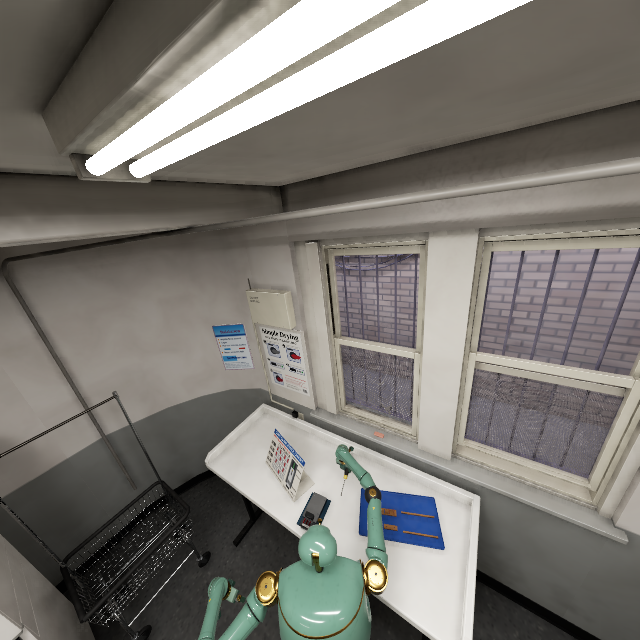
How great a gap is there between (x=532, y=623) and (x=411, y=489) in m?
1.159

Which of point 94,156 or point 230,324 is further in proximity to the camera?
point 230,324

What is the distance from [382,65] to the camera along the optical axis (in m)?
0.225

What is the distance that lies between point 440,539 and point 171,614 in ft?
6.945

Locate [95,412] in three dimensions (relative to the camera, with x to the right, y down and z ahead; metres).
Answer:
(-1.915, 0.789, 2.084)

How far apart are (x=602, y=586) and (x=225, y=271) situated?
3.108 meters

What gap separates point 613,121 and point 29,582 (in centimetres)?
344.3

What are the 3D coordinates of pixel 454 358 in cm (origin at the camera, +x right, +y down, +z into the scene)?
(73.6, 21.1, 133.7)

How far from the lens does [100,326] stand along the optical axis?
1.968 meters

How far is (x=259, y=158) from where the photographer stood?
84.5 cm

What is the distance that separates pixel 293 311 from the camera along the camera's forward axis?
183.4cm

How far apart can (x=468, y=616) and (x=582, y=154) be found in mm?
1918

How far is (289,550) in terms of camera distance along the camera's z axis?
84.25 inches

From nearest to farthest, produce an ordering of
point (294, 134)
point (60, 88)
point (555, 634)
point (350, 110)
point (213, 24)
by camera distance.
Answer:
point (213, 24) < point (60, 88) < point (350, 110) < point (294, 134) < point (555, 634)

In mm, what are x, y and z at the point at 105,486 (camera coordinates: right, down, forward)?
(-1943, 1509, 2214)

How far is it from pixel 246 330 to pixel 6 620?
1839 mm

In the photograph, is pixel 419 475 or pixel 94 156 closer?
pixel 94 156

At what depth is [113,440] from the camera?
7.263ft

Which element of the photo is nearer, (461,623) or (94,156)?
(94,156)

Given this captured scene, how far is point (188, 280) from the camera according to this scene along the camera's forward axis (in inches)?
83.69

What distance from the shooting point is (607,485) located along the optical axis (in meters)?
1.214

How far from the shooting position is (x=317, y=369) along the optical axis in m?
2.025

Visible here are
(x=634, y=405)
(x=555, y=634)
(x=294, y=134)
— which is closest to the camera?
(x=294, y=134)
